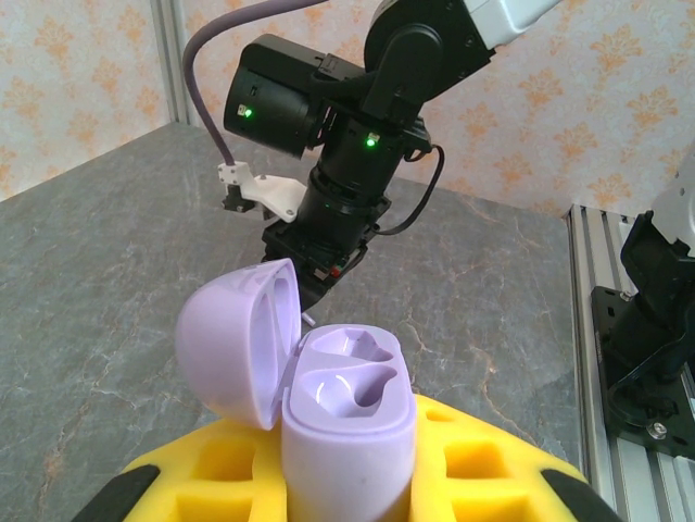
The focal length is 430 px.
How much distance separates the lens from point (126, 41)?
0.69m

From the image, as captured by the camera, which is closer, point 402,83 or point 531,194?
point 402,83

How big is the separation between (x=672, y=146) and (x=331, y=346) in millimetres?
692

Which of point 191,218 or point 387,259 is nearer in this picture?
point 387,259

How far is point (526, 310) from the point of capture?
0.47 meters

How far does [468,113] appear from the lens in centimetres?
64.9

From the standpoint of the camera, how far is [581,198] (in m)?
0.66

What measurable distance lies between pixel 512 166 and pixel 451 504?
2.265 feet

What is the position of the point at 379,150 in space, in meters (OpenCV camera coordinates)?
(0.025, -0.074, 0.286)

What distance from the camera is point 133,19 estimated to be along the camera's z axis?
2.253 ft

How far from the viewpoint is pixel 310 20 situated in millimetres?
659

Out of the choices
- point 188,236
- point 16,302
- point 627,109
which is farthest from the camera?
point 627,109

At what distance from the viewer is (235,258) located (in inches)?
19.45

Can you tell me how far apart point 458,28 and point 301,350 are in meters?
0.22

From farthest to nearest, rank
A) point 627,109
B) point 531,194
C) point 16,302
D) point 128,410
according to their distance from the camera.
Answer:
point 531,194 → point 627,109 → point 16,302 → point 128,410

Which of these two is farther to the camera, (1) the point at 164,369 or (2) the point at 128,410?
(1) the point at 164,369

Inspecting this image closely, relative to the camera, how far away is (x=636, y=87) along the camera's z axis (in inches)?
21.85

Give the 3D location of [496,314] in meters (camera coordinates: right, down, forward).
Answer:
(0.166, 0.057, 0.457)

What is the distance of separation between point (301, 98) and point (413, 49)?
0.267ft

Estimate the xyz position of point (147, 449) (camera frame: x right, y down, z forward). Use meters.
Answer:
(-0.144, 0.138, 0.312)

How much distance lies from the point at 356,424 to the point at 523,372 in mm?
389

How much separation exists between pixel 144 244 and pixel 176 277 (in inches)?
3.08

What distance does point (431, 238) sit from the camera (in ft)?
1.84
